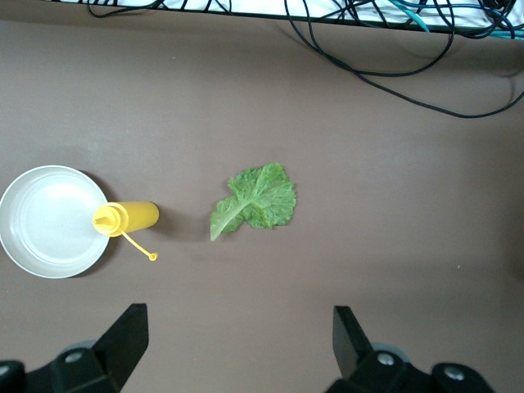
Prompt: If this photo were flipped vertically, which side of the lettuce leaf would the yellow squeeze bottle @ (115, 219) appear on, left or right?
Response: Left

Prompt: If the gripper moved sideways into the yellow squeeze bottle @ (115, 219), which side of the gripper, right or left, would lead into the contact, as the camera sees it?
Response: Left

